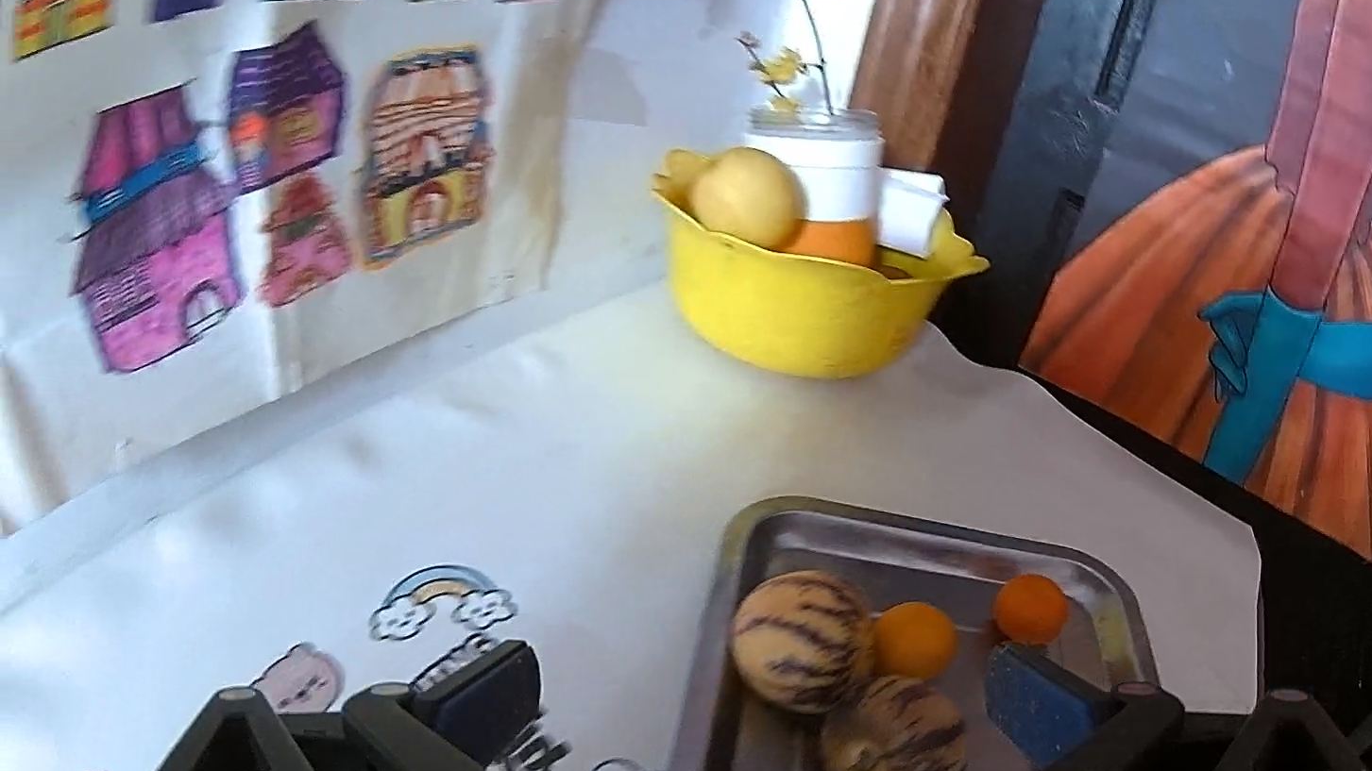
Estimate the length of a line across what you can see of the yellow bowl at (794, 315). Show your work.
Actual size ~ 16.3 cm
Opposite edges: (670, 280), (938, 299)
Apparent size = sqrt((938 - 670)**2 + (299 - 280)**2) = 269 px
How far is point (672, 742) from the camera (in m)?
0.234
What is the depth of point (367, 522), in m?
0.275
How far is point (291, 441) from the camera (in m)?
0.293
